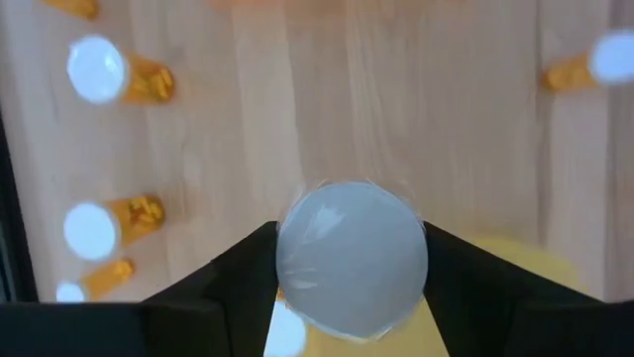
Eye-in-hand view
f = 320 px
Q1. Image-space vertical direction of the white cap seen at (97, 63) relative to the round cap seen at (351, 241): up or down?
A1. Up.

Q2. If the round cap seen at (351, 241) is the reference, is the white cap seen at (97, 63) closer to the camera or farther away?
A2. Farther.

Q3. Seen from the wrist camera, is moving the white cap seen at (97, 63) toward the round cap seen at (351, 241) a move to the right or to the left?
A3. Right.

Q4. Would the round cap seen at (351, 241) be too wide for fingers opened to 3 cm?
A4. Yes.

